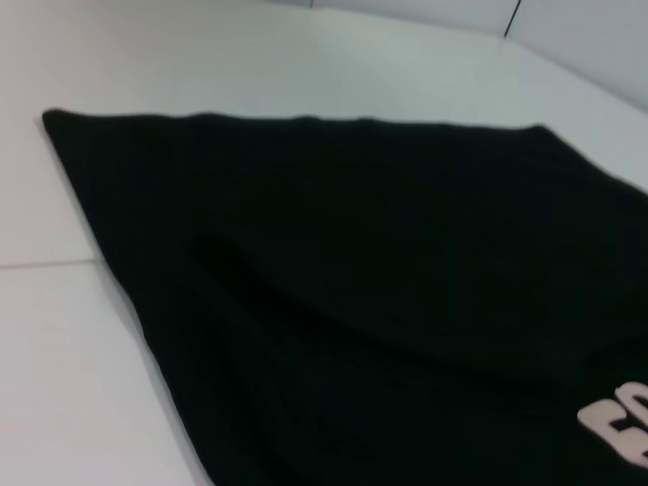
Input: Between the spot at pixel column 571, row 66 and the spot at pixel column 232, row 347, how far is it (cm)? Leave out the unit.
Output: 92.4
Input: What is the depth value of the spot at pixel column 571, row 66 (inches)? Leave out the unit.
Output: 39.9
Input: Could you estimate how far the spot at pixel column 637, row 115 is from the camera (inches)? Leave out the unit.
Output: 34.9
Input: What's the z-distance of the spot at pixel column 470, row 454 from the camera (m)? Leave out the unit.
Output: 0.270
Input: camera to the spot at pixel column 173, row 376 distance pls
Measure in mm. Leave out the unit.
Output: 262
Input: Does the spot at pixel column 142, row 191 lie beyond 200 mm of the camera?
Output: yes
